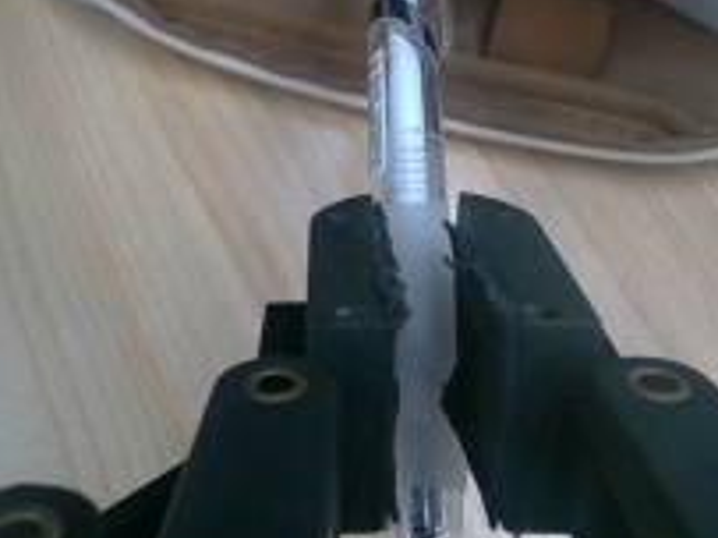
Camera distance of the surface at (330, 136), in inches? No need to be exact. Around 7 in
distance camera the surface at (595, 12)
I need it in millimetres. Around 177 mm
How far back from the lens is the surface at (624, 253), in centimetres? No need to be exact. Around 18 cm
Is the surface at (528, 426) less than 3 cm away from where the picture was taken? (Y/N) N
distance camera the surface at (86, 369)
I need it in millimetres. Around 165 mm
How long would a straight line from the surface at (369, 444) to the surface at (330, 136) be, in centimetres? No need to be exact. Around 12 cm
